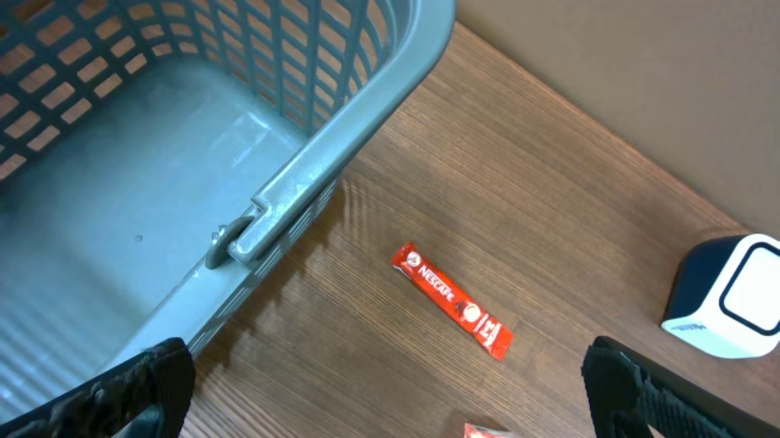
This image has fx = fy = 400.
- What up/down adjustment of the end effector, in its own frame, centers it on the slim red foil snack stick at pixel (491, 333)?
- Move the gripper 219 millimetres down.
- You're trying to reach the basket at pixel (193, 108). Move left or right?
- Left.
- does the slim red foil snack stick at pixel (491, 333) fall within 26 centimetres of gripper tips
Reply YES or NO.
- NO
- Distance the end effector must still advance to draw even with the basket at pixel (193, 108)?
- Estimated 342 millimetres.
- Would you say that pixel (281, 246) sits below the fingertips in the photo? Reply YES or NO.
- NO.
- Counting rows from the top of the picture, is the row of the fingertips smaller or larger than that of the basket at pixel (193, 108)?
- The row number is larger for the fingertips.
